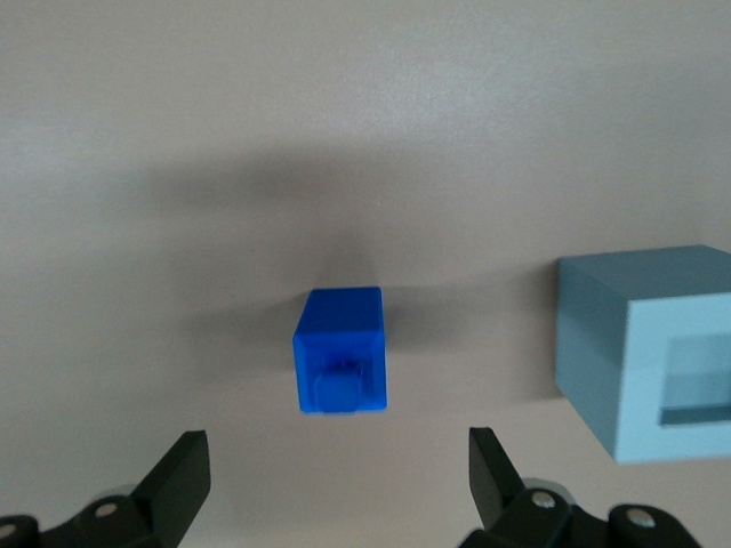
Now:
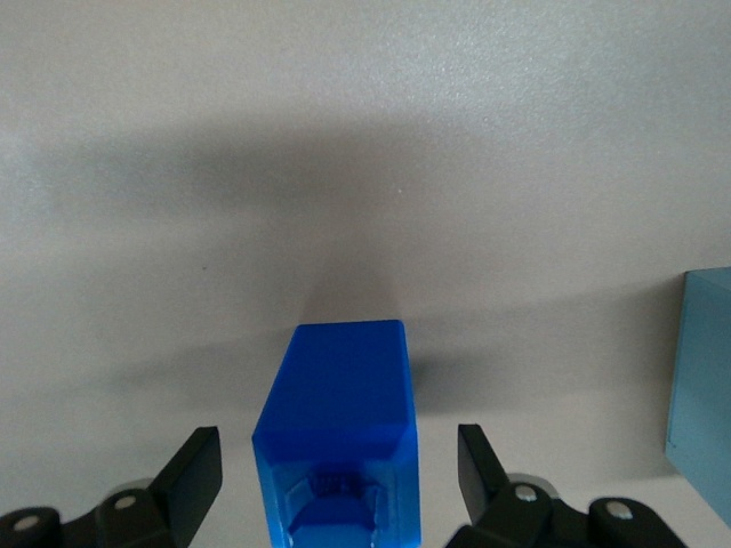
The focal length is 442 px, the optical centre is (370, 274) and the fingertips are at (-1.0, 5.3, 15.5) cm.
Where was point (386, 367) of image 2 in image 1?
[369, 308]
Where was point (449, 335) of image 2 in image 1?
[410, 297]
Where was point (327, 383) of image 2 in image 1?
[333, 315]
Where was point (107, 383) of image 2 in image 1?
[184, 327]
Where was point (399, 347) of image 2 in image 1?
[377, 299]
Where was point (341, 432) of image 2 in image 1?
[343, 334]
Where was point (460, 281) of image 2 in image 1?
[417, 262]
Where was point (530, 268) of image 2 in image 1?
[461, 253]
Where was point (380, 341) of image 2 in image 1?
[365, 297]
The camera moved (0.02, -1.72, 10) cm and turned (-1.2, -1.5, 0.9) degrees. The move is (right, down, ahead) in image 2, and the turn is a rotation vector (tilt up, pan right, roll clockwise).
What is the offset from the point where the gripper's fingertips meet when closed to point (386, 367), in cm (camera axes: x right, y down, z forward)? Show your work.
Same point in image 1: (369, 308)
Lens distortion: small
Corrected for the turn = (369, 308) rotated by (1.2, 1.5, -0.9) degrees = (381, 299)
Parallax in y = 299 - 367 = -68 px
Pixels from centre = 299 - 274 = 25 px
Depth = (focal length * move down - pixels from centre * move ahead) / parallax = (442 * (-1.72) - 25 * 10) / (-68) = (-760.24 - 250) / (-68) = -1010.24 / (-68) = 14.9 cm
Right of the camera = (x - centre x) * depth / focal length = (386 - 370) * 14.9 / 442 = 0.5 cm
Down from the camera = (y - centre y) * depth / focal length = (367 - 274) * 14.9 / 442 = 3.1 cm
Offset = (right, down, depth) - fingertips = (0.5, 3.1, 14.9) - (-1.0, 5.3, 15.5) = (1.5, -2.2, -0.6) cm
If I closed now, would that point be between the fingertips? no
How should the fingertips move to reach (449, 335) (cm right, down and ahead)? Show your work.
Same point in image 1: (410, 297)
Lens distortion: small
Corrected for the turn = (410, 297) rotated by (1.2, 1.5, -0.9) degrees = (422, 287)
Parallax in y = 287 - 335 = -48 px
Pixels from centre = 287 - 274 = 13 px
Depth = (focal length * move down - pixels from centre * move ahead) / parallax = (442 * (-1.72) - 13 * 10) / (-48) = (-760.24 - 130) / (-48) = -890.24 / (-48) = 18.5 cm
Right of the camera = (x - centre x) * depth / focal length = (449 - 370) * 18.5 / 442 = 3.3 cm
Down from the camera = (y - centre y) * depth / focal length = (335 - 274) * 18.5 / 442 = 2.6 cm
Offset = (right, down, depth) - fingertips = (3.3, 2.6, 18.5) - (-1.0, 5.3, 15.5) = (4.3, -2.7, 3.0) cm
If I closed now, would that point be between the fingertips? no
